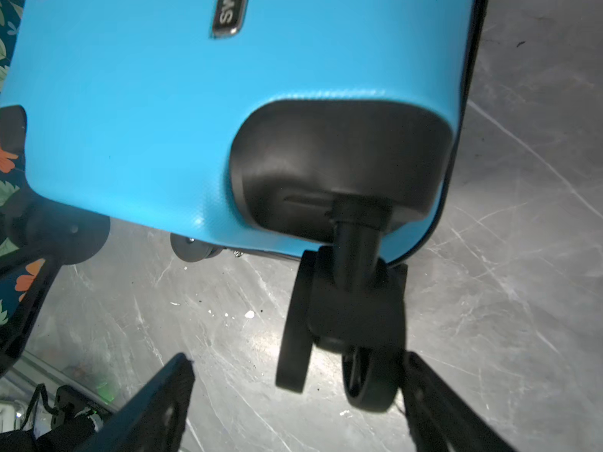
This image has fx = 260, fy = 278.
The point at (79, 190) appears at a camera distance of 134 millimeters.
Looking at the point at (587, 398) and the point at (53, 131), what sits nearer the lens is the point at (53, 131).
The point at (579, 409) and the point at (587, 398) are 11 millimeters apart.
Relative to the camera, the point at (139, 69) sits at a depth of 118 millimeters.
The distance from the camera to the point at (5, 155) exceeds that to the point at (579, 409) by 267 millimeters.
